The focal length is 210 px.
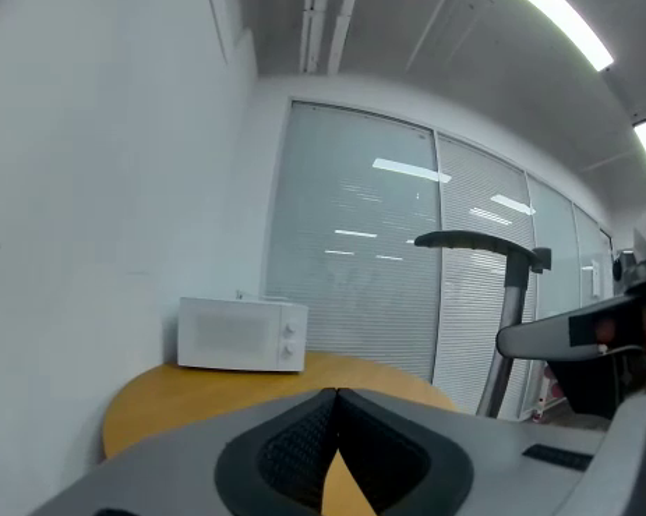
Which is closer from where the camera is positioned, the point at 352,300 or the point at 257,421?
the point at 257,421

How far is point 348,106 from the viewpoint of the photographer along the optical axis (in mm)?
1299

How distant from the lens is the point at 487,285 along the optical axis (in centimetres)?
117.7

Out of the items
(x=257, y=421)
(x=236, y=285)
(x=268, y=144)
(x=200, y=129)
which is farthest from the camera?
(x=268, y=144)

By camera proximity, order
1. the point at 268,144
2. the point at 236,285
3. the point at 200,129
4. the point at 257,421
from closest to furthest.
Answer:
the point at 257,421 < the point at 200,129 < the point at 236,285 < the point at 268,144

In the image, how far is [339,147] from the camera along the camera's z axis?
4.099ft

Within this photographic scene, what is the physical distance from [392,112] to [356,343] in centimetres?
156.9

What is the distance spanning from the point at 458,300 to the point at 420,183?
78.4 centimetres

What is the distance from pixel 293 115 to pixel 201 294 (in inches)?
47.98

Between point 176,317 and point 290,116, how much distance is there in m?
1.320

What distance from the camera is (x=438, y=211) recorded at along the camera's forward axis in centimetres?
123.6

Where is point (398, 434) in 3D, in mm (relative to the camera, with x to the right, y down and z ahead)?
(26, 60, 54)

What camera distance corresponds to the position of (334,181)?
1197 mm

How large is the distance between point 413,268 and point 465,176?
85.9cm

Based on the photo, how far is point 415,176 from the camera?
1.267 m

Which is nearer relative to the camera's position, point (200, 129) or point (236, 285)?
point (200, 129)

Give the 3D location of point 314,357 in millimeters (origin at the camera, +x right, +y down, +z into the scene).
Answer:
(-42, 446, 875)

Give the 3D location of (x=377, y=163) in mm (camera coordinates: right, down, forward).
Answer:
(330, -594, 1252)

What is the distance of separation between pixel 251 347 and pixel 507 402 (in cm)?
183.6

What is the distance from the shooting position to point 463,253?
1.199 metres

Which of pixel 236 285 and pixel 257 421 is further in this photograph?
pixel 236 285

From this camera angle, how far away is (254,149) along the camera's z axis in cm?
115.9

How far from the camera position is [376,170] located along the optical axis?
1241 millimetres
